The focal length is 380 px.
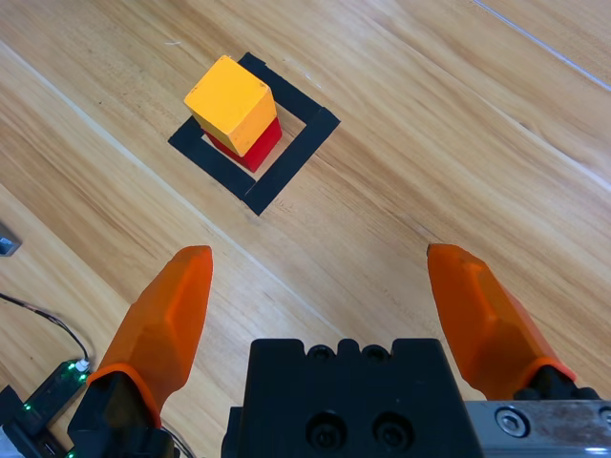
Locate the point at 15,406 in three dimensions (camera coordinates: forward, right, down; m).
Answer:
(0.286, -0.224, 0.132)

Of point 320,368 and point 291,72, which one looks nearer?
point 320,368

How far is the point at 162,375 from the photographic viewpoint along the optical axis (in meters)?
0.099

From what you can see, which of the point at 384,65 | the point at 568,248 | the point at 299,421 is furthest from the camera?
the point at 384,65

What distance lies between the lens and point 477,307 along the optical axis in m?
0.107

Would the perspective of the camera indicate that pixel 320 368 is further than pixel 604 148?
No

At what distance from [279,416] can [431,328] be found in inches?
9.29

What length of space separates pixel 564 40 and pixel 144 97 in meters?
0.352

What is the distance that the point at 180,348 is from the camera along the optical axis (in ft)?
0.345

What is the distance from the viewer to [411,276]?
284mm

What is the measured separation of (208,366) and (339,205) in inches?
6.28

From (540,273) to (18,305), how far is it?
41.0 cm

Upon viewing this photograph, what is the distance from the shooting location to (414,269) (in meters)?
0.285

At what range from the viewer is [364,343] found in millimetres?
280

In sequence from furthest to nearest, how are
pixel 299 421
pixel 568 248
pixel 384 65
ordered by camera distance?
pixel 384 65 > pixel 568 248 > pixel 299 421

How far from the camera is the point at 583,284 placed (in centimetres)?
27.6

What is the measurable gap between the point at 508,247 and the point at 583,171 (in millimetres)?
85

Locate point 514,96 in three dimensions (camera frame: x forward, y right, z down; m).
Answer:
(0.299, 0.168, -0.113)

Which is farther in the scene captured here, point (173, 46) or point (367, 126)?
point (173, 46)

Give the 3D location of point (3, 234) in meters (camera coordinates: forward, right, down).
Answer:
(0.308, -0.251, -0.002)

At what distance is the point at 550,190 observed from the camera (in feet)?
0.941

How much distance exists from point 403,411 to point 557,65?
0.343 m

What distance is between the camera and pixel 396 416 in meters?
0.068
